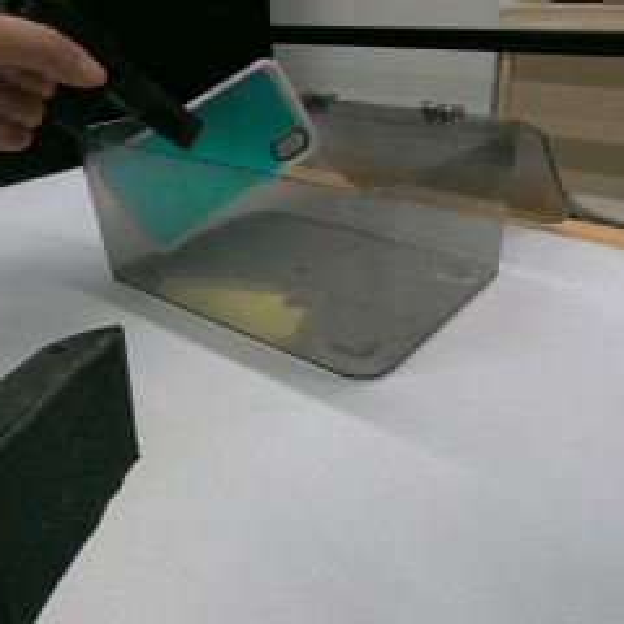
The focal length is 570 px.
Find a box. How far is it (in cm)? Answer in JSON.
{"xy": [328, 253], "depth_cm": 25.1}
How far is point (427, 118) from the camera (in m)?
0.378
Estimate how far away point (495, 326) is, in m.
0.323
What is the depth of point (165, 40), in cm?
123.9
